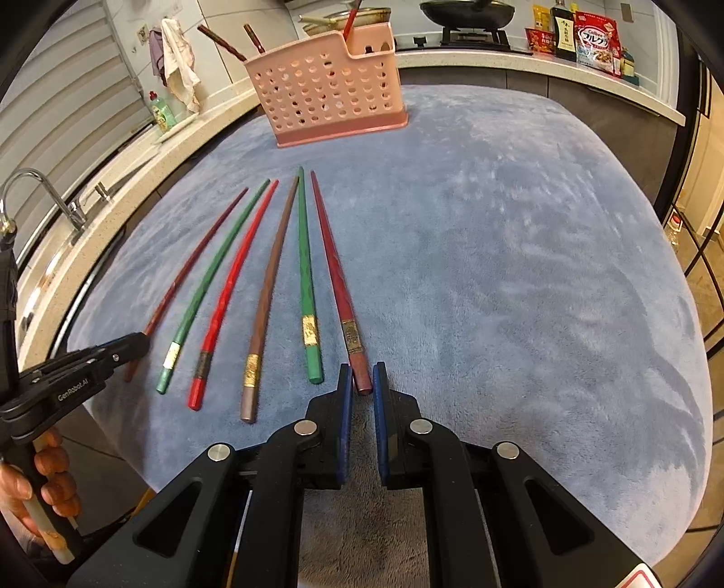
### Tell which is farther away: point column 248, row 184 or point column 327, row 474.
Options: point column 327, row 474 | point column 248, row 184
point column 248, row 184

### Compared with point column 141, row 442, is point column 371, row 180 farther from the camera?
Options: No | Yes
Yes

### Could you work out the distance between point column 141, row 442 and point column 383, row 128?
Options: 745 millimeters | 403 millimeters
403 millimeters

### Which is farther from the spot the photo was taken from, point column 294, row 244 or point column 512, row 480?
Options: point column 294, row 244 | point column 512, row 480
point column 294, row 244

### From the camera, how far is point column 383, row 128?
Options: 187 millimeters | 300 millimeters
300 millimeters

### Between point column 371, row 180 and point column 248, row 184, what's the distance?
Options: 157 millimeters | 466 millimeters | 271 millimeters | 803 millimeters
157 millimeters

